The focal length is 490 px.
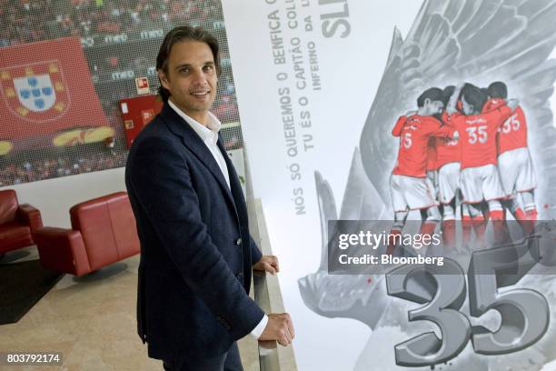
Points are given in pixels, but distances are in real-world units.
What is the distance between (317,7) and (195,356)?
5.99 m

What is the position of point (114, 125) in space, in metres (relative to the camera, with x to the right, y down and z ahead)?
(-2.17, -0.79, 6.51)

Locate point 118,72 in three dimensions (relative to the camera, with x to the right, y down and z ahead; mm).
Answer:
(-2076, -1473, 6391)

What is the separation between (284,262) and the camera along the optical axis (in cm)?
752

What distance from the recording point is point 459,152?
26.6 ft

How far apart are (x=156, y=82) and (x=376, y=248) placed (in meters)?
4.53

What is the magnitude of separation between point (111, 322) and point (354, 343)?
5039 millimetres

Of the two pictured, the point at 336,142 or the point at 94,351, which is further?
the point at 336,142

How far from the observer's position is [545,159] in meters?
8.48

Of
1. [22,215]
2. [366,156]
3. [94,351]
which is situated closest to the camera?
[94,351]

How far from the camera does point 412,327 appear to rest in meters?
8.71

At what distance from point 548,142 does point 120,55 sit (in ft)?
23.1

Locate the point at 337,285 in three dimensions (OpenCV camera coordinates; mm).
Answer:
(1010, 1688, 8328)

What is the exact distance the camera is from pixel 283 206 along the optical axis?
7.09 metres

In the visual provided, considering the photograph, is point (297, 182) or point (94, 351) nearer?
point (94, 351)

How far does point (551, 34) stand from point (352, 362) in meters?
6.23

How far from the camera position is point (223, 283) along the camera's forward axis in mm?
1378

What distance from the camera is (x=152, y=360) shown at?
12.1 feet

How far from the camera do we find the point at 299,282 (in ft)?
25.7

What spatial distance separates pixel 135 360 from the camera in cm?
369

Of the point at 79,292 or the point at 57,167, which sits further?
the point at 57,167

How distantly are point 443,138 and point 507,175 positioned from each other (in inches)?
54.4

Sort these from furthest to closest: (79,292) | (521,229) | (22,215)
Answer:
(521,229) > (22,215) > (79,292)
